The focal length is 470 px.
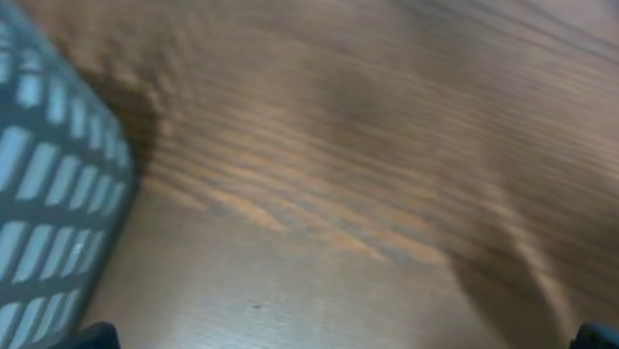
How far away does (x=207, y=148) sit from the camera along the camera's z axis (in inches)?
13.80

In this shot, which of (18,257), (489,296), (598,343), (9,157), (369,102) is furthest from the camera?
(369,102)

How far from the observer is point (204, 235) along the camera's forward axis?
0.338 metres

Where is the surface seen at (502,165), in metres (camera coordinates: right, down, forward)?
(0.144, -0.006, 0.341)

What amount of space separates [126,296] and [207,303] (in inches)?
2.23

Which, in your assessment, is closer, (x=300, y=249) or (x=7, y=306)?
(x=7, y=306)

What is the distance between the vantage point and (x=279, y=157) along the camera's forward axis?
13.67 inches

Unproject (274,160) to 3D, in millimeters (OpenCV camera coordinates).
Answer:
(-25, -10, 347)

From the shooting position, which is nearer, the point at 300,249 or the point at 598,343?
the point at 598,343

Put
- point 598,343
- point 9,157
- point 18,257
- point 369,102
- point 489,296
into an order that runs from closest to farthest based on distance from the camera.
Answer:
point 598,343, point 9,157, point 18,257, point 489,296, point 369,102

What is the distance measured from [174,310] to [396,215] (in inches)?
6.68

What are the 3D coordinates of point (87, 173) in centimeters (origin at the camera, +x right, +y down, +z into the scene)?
(-11.3, -0.1, 24.7)

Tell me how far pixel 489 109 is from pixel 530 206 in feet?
0.258

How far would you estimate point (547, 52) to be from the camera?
357 mm

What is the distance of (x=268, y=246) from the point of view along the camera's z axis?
335 millimetres

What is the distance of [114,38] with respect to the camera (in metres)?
0.369

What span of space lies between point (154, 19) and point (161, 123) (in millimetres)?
84

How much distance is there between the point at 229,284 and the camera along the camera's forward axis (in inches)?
13.03

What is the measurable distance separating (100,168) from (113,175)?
0.073 ft

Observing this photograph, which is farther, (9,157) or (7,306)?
(7,306)

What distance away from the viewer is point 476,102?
0.351m

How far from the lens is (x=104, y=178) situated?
270 millimetres

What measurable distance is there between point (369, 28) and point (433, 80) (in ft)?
0.210
